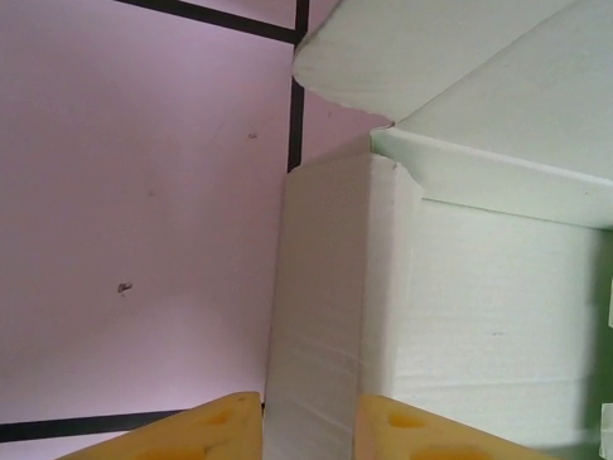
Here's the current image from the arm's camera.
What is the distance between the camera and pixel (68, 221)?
approx. 111 mm
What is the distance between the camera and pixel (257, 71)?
approx. 131 mm
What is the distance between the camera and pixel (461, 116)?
approx. 94 mm
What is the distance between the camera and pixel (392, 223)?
approx. 99 mm
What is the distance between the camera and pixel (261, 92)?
approx. 131 mm
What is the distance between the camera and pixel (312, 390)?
approx. 106 mm
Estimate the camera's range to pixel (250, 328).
approx. 128 mm
